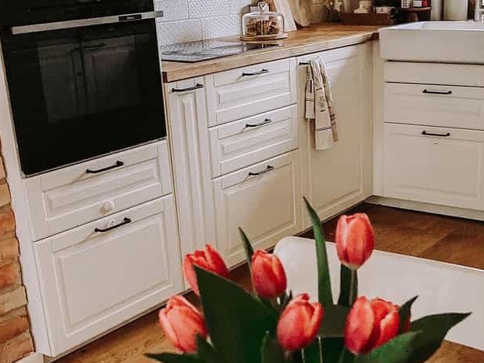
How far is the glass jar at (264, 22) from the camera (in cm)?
371.5
